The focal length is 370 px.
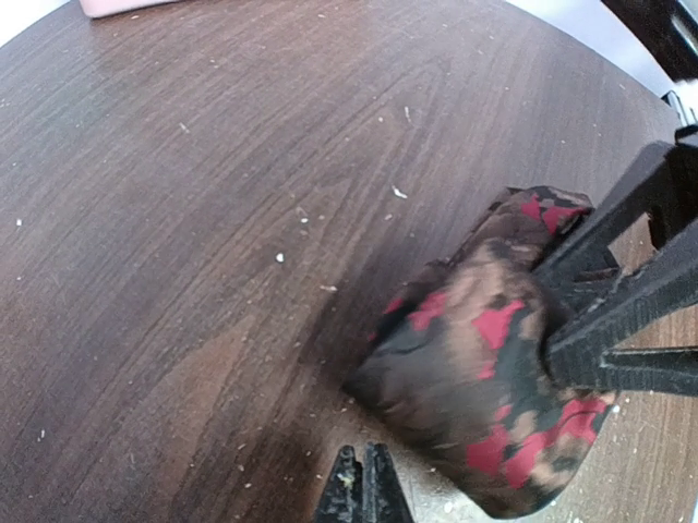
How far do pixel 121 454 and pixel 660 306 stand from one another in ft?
0.582

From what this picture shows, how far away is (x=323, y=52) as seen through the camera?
226mm

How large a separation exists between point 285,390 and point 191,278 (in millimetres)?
61

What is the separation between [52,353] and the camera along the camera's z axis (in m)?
0.116

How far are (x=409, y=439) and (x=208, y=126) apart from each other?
0.595ft

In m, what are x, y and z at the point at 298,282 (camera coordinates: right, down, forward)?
(-0.025, 0.004, 0.149)

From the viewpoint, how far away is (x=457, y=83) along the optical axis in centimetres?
23.3

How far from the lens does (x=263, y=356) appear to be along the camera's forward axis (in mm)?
133

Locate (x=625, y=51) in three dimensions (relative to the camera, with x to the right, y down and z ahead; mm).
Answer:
(340, -282, 324)

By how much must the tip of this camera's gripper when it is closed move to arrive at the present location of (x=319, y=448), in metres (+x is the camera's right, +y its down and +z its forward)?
(-0.016, 0.011, 0.028)

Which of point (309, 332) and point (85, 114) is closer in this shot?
point (309, 332)

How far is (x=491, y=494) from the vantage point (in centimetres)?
9.0

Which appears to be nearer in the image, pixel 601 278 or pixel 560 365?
pixel 560 365

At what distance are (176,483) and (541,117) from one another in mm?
307

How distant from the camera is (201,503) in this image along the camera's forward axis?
0.345 ft

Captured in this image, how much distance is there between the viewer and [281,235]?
0.157 meters

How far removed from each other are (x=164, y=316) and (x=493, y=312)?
0.399 feet

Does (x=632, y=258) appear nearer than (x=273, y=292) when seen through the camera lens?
No

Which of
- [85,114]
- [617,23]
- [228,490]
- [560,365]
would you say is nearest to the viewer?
[560,365]

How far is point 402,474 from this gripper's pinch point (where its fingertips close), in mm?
39

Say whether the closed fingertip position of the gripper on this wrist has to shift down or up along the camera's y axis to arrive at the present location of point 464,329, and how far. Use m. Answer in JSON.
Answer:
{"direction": "up", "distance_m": 0.038}

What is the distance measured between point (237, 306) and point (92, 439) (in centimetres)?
8.3

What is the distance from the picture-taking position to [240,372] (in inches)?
5.09

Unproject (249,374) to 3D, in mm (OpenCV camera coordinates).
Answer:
(-41, 38, 130)

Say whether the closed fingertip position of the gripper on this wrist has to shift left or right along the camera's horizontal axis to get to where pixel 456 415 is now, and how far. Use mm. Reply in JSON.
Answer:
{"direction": "right", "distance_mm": 24}

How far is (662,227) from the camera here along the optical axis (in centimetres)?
10.3

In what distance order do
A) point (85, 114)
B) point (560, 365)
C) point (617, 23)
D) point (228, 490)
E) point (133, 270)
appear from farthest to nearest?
point (617, 23) → point (85, 114) → point (133, 270) → point (228, 490) → point (560, 365)
